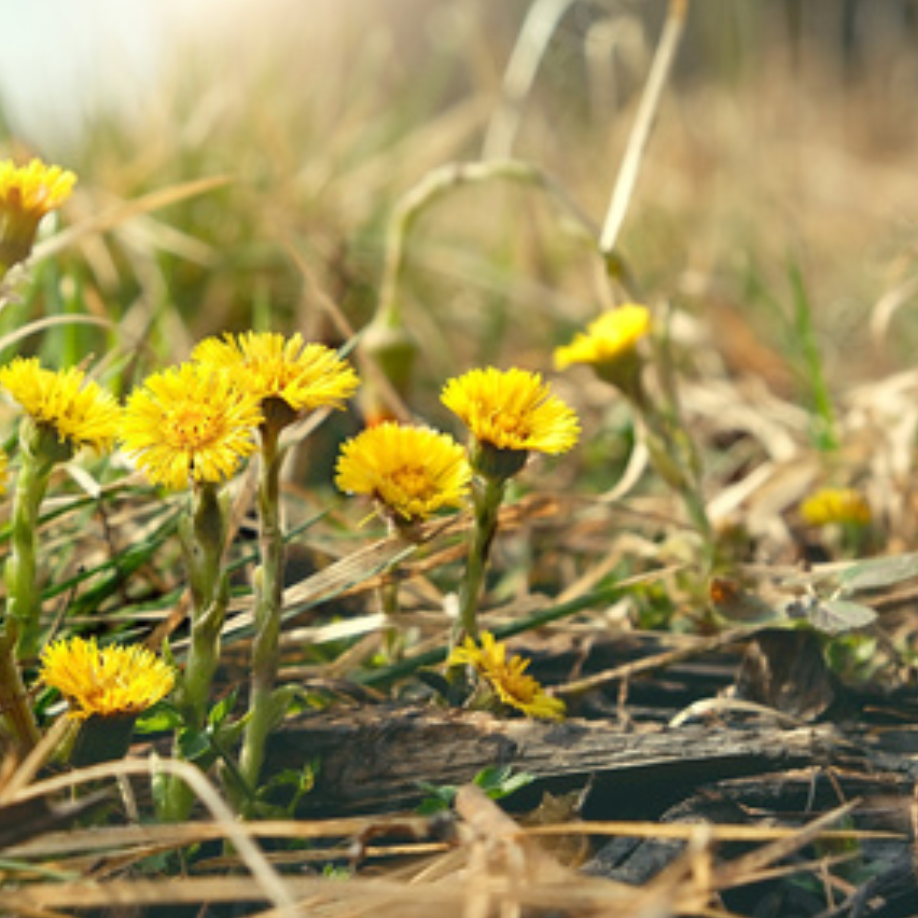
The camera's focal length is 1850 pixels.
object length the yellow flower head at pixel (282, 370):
3 centimeters
